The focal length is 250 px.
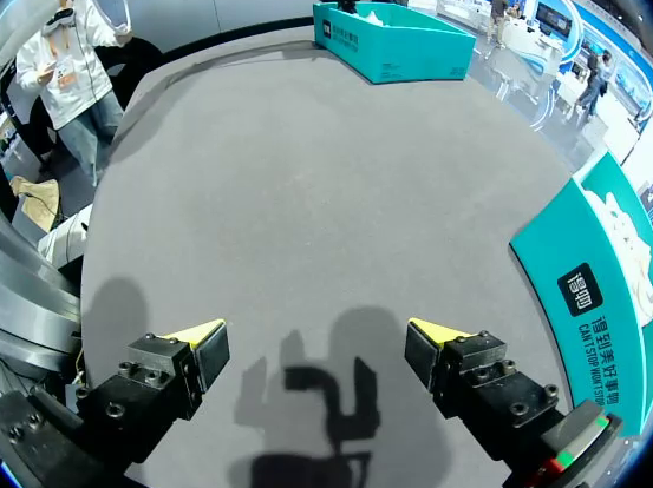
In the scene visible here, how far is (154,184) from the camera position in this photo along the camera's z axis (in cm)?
32.8

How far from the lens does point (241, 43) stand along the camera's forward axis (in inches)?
25.56

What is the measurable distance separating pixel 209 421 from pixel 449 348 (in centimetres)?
24.1

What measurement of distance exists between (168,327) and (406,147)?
40.6 cm

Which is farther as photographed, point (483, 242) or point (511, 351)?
point (483, 242)

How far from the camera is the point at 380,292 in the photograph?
253 mm

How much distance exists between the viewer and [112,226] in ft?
0.958

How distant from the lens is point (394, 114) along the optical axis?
394 millimetres

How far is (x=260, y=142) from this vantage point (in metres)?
0.361

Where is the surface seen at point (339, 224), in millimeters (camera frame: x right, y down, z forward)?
(15, -23, 290)

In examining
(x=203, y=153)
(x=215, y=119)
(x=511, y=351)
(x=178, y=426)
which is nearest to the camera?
(x=178, y=426)

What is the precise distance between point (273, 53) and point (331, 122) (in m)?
0.423

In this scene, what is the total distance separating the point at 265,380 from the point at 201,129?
0.426m

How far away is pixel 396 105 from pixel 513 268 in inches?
13.71

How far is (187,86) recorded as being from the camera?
1.615ft

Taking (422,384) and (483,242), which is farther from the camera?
(483,242)

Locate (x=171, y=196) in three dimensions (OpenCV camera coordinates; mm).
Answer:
(-229, -70, 316)

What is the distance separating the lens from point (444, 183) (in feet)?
1.050

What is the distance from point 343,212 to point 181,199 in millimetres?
230

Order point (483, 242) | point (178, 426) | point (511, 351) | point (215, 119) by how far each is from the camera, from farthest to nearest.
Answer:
point (215, 119), point (483, 242), point (511, 351), point (178, 426)

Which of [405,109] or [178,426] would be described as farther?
[405,109]

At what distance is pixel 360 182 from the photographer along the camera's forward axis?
1.048 feet

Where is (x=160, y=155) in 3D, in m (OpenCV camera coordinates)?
(-0.303, -0.161, 0.362)
